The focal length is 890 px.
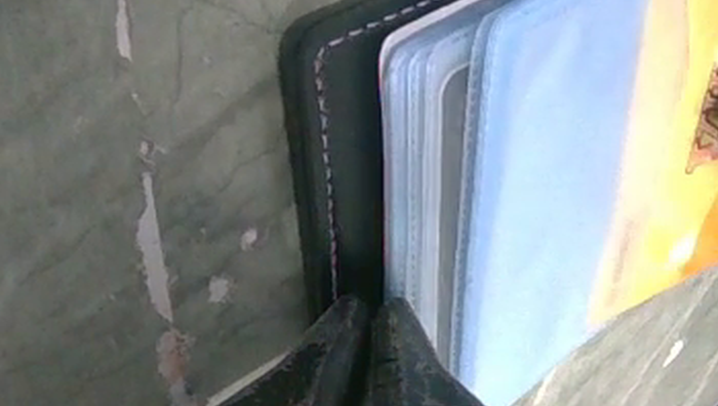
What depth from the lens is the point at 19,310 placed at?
110 millimetres

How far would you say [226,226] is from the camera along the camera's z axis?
12.6 centimetres

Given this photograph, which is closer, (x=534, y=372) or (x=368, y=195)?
(x=368, y=195)

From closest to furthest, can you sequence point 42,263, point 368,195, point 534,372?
1. point 42,263
2. point 368,195
3. point 534,372

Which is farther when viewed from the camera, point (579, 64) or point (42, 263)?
point (579, 64)

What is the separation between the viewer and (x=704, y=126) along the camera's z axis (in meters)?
0.170

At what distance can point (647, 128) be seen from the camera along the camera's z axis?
0.528ft

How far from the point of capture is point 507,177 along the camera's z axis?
0.138 metres

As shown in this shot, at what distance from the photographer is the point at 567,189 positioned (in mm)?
153

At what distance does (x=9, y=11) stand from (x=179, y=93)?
0.077ft

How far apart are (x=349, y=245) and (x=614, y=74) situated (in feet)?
0.173

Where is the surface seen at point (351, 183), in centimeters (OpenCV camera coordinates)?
(-0.1, -0.3, 12.9)

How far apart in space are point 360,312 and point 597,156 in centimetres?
5.2

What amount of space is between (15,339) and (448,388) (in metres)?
0.054

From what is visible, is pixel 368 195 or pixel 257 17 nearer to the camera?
pixel 257 17

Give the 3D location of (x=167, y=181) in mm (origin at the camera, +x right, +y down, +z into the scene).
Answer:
(-24, -3, 115)

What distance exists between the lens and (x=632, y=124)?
0.157 meters

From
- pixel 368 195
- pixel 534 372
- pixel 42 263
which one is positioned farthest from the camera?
pixel 534 372

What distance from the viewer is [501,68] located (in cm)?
12.5

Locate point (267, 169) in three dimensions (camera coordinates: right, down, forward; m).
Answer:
(-0.013, -0.005, 0.126)

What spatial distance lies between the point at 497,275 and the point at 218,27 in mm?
68

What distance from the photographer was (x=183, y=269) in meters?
0.125

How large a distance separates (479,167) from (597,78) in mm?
27
